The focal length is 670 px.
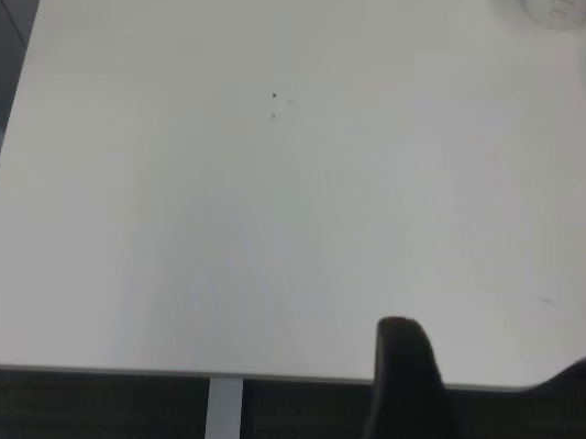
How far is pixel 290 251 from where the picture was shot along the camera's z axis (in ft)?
1.699

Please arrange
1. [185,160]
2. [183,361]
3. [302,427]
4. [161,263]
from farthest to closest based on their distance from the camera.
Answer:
[302,427] → [185,160] → [161,263] → [183,361]

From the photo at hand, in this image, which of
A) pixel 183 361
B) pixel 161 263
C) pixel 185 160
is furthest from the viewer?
pixel 185 160

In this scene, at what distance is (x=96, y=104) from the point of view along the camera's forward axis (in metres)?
0.580

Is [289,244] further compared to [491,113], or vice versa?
[491,113]

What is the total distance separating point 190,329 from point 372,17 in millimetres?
328

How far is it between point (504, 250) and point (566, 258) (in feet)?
0.149

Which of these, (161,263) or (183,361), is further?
(161,263)

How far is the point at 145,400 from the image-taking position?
4.462 feet

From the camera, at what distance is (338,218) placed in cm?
52.9

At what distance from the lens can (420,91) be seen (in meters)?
0.580

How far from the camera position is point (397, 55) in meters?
0.596

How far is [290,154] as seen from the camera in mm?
555

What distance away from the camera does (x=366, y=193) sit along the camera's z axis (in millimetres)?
538

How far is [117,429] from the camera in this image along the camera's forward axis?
1340 mm

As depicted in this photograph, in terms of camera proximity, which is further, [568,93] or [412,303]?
[568,93]

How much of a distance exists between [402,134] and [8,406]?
3.747 ft

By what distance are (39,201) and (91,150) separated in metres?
0.059

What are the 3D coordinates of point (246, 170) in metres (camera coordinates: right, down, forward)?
(-0.038, -0.040, 0.549)

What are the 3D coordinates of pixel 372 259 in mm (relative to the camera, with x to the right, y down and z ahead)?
(60, 31, 514)

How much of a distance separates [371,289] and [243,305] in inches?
3.77

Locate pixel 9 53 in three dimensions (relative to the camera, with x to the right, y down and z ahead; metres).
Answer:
(-0.317, -0.187, 0.754)

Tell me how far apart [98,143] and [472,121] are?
0.313 metres
